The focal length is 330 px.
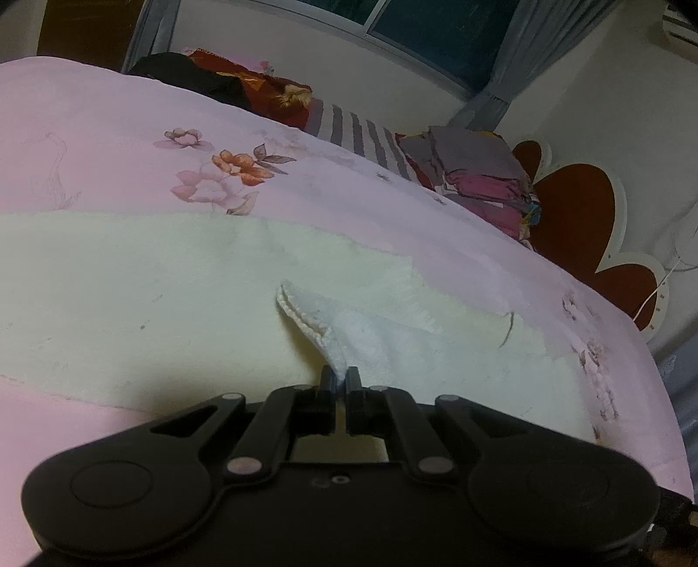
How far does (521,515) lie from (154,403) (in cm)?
14.3

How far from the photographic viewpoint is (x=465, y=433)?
0.240 ft

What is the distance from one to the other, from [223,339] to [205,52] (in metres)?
1.418

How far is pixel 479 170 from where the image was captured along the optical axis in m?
1.251

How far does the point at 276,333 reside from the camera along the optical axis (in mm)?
180

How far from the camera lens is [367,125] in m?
1.501

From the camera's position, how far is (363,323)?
20.9cm

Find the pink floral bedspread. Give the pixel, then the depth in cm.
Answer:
[108,143], 20.1 cm

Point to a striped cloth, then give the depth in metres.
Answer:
(361, 135), 1.335 metres

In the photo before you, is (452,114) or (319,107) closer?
(319,107)

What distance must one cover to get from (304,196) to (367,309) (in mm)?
120

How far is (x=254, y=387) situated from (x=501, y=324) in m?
0.262

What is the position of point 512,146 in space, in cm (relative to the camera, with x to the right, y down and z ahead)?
(104.9, -92.4, 165.3)

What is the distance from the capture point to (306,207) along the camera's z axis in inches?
10.54

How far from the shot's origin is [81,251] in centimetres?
14.3

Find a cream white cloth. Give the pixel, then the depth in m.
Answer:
[152, 297], 0.154 m

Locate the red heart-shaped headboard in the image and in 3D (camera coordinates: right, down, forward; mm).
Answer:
(576, 218), at (1072, -356, 1176)

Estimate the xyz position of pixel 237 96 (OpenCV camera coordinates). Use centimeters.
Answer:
(-31.3, -59.9, 80.2)

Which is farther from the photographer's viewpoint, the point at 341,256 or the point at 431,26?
the point at 431,26

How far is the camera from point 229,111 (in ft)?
1.092

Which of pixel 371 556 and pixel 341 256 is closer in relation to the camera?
pixel 371 556
